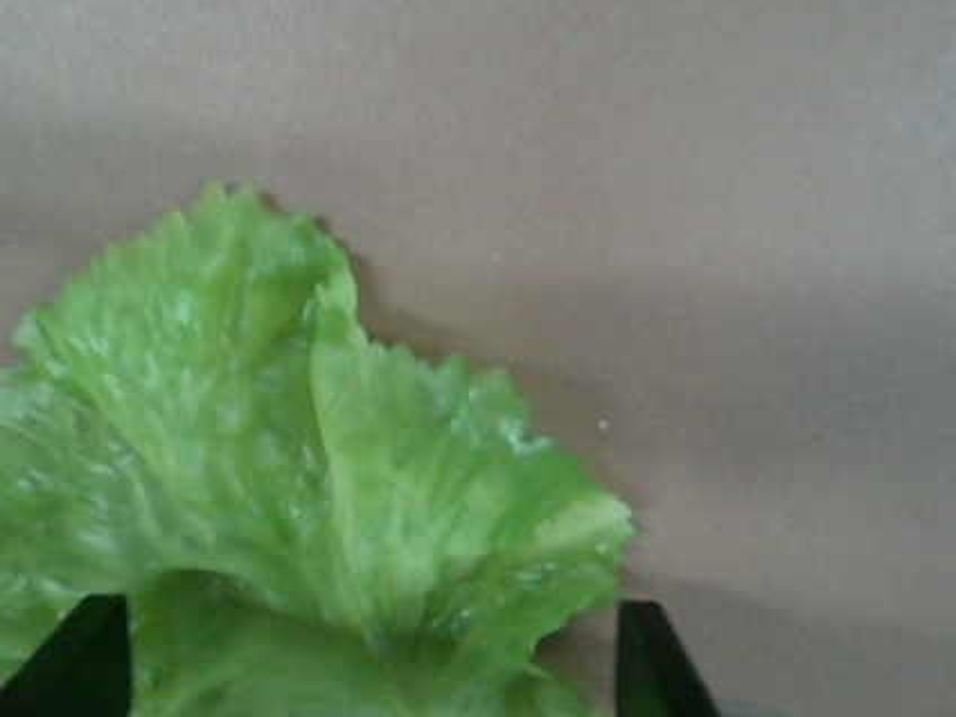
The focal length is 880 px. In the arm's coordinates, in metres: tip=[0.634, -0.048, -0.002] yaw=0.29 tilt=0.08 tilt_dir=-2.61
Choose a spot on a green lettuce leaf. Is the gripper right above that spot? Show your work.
Green lettuce leaf: at (276, 438)
Going straight down, the gripper lands at: (380, 623)
Error right in the picture ~ -0.016 m
Error up in the picture ~ 0.038 m
Picture right, in the arm's axes = (cos(yaw), sin(yaw)) = (cos(0.29), sin(0.29)) = (0.958, 0.286)
Picture up, in the arm's axes = (-sin(yaw), cos(yaw)) = (-0.286, 0.958)
Move = error right * picture right + error up * picture up = -0.016 * (0.958, 0.286) + 0.038 * (-0.286, 0.958) = (-0.026, 0.032) m
New position = tip + move = (0.634, -0.048) + (-0.026, 0.032) = (0.608, -0.016) m
Length of the move = sqrt((-0.026)**2 + 0.032**2) = 0.041 m
Lined up (within 0.02 m)? 0.041 >= 0.02, so no
